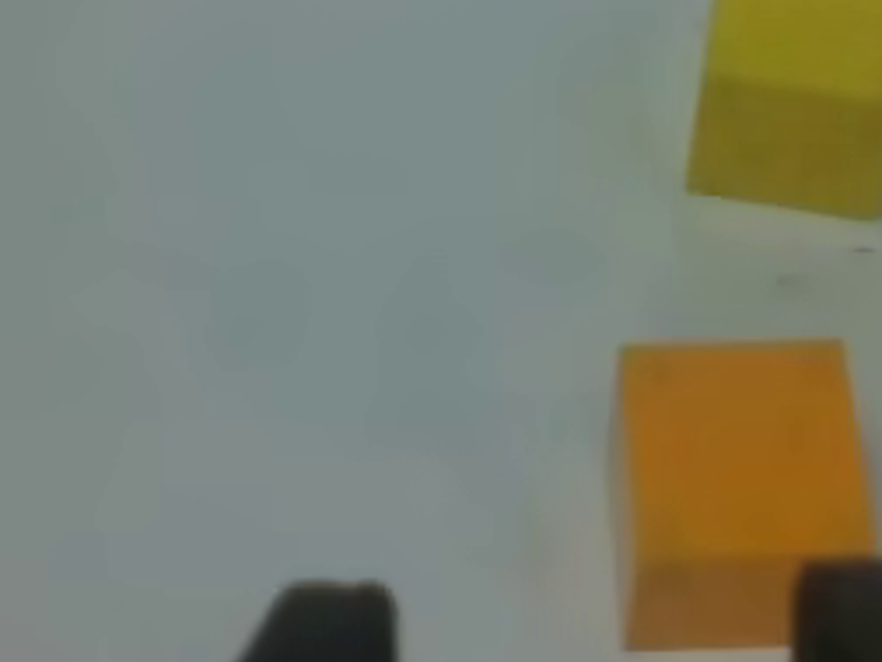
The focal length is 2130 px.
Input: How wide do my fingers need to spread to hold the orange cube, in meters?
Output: 0.042
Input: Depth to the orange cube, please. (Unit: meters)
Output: 0.360
